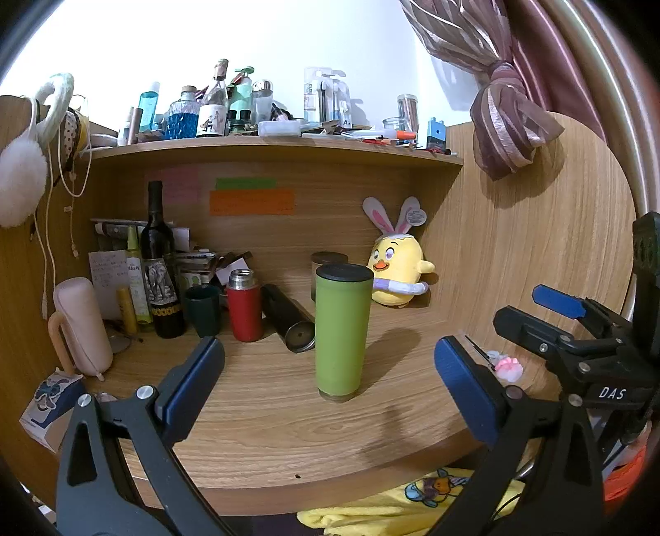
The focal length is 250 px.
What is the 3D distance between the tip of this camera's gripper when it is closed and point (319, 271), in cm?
15.1

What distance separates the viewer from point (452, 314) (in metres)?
0.529

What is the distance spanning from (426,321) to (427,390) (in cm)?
23.9

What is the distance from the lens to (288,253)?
2.103 ft

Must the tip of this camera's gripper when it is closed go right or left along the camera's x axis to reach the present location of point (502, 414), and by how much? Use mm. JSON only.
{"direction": "right", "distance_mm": 56}

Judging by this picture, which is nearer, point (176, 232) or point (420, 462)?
point (420, 462)

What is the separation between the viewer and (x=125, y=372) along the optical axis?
0.950ft

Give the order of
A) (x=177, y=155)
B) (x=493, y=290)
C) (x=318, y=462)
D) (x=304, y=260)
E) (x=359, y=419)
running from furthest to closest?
(x=304, y=260)
(x=493, y=290)
(x=177, y=155)
(x=359, y=419)
(x=318, y=462)

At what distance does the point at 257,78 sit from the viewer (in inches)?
19.53

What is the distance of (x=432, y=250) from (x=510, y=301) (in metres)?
0.262

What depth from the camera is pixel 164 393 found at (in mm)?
63

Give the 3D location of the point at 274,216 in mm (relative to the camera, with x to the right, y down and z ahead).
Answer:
(-135, -124, 604)

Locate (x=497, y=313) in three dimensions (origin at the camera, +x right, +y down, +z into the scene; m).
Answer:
(0.100, 0.028, 0.125)

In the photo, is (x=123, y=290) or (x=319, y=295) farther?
(x=123, y=290)

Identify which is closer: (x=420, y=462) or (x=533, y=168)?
(x=420, y=462)

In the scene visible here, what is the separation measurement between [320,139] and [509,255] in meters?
0.385

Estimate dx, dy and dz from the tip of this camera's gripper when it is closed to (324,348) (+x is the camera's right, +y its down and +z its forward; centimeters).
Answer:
(-0.7, 6.2, 16.0)

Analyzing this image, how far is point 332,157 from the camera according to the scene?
501mm

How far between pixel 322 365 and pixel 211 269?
1.106 ft

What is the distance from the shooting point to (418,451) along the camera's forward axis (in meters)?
0.224

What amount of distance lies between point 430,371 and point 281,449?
0.870 ft

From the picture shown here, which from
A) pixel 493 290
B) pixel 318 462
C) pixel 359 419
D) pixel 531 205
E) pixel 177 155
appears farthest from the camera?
pixel 493 290

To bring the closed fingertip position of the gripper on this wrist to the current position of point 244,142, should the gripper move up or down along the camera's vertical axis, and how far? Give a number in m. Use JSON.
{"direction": "up", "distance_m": 0.228}

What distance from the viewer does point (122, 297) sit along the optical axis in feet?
1.233

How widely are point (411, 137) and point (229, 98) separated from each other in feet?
1.322

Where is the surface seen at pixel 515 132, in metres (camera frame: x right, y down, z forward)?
(0.254, -0.184, 0.239)

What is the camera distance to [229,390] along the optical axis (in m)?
0.314
